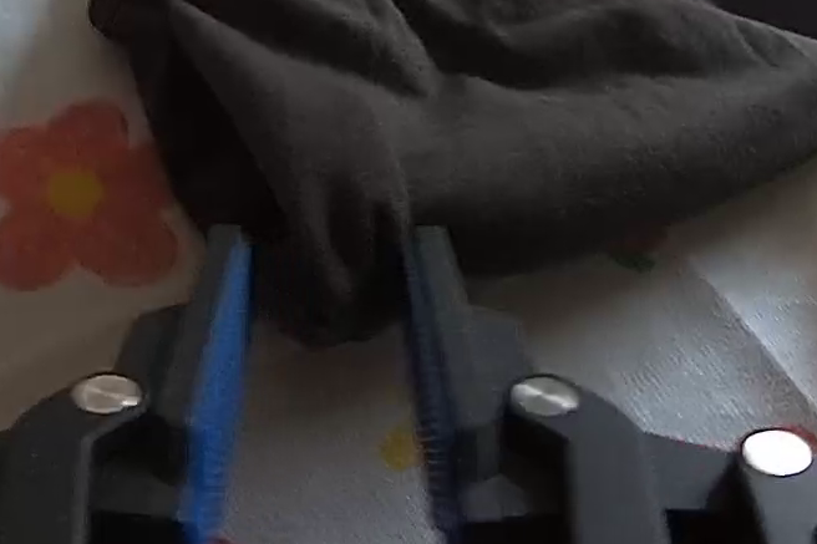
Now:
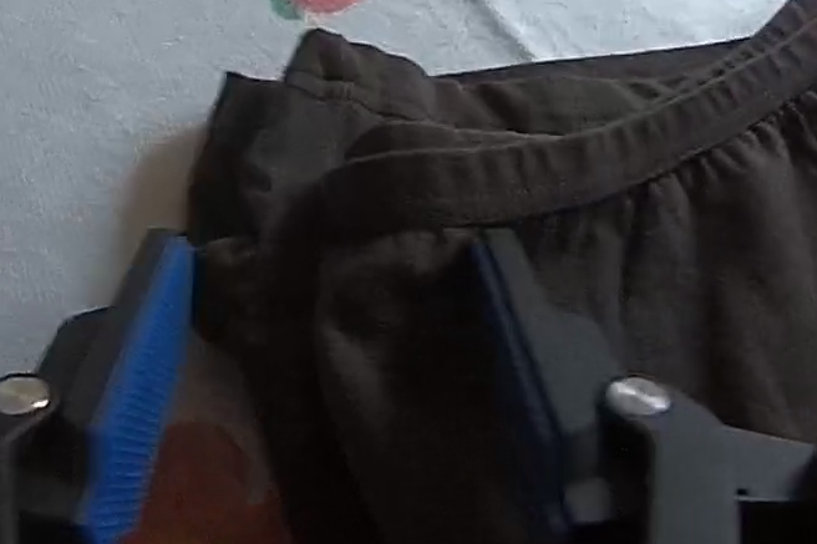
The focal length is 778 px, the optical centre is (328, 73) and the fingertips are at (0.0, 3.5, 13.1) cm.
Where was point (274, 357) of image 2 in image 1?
[147, 31]
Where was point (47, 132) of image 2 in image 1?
out of view
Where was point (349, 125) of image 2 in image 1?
out of view
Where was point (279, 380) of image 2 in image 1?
[150, 59]
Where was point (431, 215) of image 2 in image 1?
out of view
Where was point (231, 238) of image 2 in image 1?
out of view
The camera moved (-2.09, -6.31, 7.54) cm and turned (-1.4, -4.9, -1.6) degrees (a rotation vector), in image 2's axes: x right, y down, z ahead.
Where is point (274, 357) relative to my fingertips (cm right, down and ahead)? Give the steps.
Match in image 1: (147, 31)
Lens distortion: small
Without the rotation = (147, 31) rotated by (1.4, 4.9, 1.6) degrees = (217, 9)
Parallax in y = 9 − 357 = -348 px
Pixels from centre = 9 − 73 = -64 px
Depth = (focal length × move down − pixels from centre × move ahead) ÷ parallax = (778 × (-6.31) − (-64) × 7.54) ÷ (-348) = (-4909.18 − (-482.56)) ÷ (-348) = -4426.62 ÷ (-348) = 12.7 cm
Right of the camera ≈ -0.9 cm
Down from the camera ≈ 4.9 cm
From the fingertips = (right, down, depth) − fingertips = (-0.9, 4.9, 12.7) − (0.0, 3.5, 13.1) = (-0.9, 1.4, -0.4) cm
If I closed now, would that point be between the fingertips? maybe
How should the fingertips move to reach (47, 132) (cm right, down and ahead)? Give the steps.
Match in image 1: out of view, so can't triangulate
Estimated depth ≈ 16.9 cm
Right of the camera ≈ -6.4 cm
Down from the camera ≈ 1.3 cm
From the fingertips = (right, down, depth) − fingertips = (-6.4, 1.3, 16.9) − (0.0, 3.5, 13.1) = (-6.4, -2.2, 3.8) cm
If I closed now, would that point be between the fingertips? no
